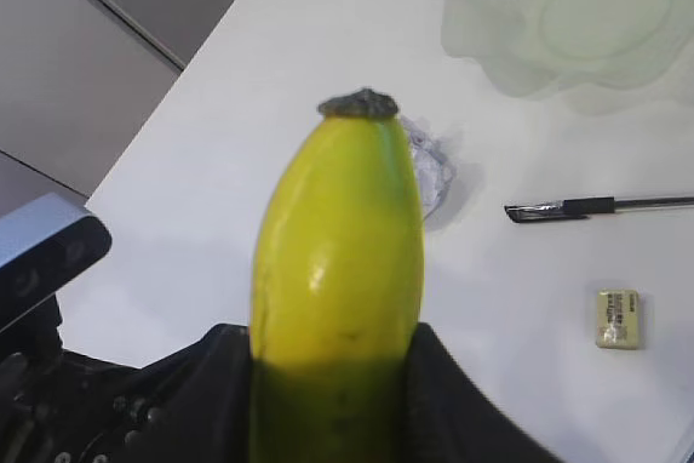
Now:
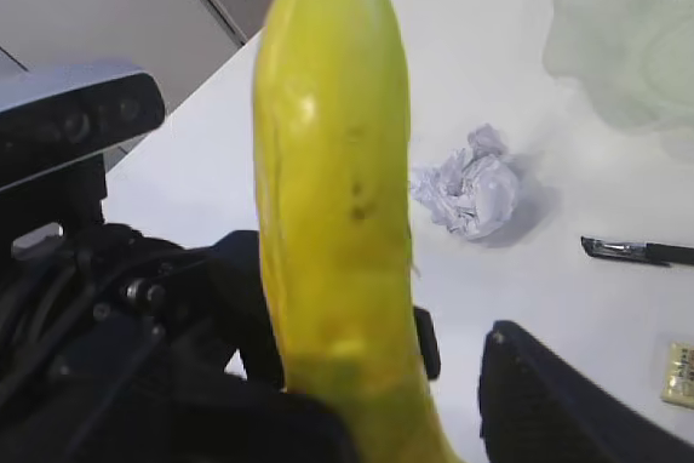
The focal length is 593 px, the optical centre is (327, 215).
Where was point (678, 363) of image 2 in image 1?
[606, 309]
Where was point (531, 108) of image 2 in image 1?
[445, 91]
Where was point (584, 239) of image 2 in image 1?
[507, 208]
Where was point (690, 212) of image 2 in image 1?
[600, 163]
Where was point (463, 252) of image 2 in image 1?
hidden
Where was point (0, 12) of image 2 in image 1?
out of view
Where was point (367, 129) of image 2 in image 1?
moved
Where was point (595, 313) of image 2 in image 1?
[528, 276]
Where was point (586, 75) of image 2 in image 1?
[489, 50]
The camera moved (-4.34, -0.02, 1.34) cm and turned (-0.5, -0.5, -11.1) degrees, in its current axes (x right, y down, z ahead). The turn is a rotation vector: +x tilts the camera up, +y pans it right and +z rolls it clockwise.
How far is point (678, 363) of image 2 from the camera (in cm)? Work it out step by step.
In image 1: (606, 309)
Lens distortion: small
Without the rotation = (606, 309) rotated by (0.5, 0.5, 11.1) degrees = (589, 357)
Parallax in x = 589 − 678 = -89 px
Pixels from centre = 589 − 327 = 262 px
Depth = (focal length × move right − pixels from centre × move ahead) ÷ parallax = (593 × (-4.34) − 262 × 1.34) ÷ (-89) = (-2573.62 − 351.08) ÷ (-89) = -2924.7 ÷ (-89) = 32.9 cm
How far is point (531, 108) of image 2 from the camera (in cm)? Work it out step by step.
In image 1: (445, 91)
Lens distortion: small
Without the rotation = (445, 91) rotated by (0.5, 0.5, 11.1) degrees = (473, 111)
Parallax in x = 473 − 531 = -58 px
Pixels from centre = 473 − 327 = 146 px
Depth = (focal length × move right − pixels from centre × move ahead) ÷ parallax = (593 × (-4.34) − 146 × 1.34) ÷ (-58) = (-2573.62 − 195.64) ÷ (-58) = -2769.26 ÷ (-58) = 47.7 cm
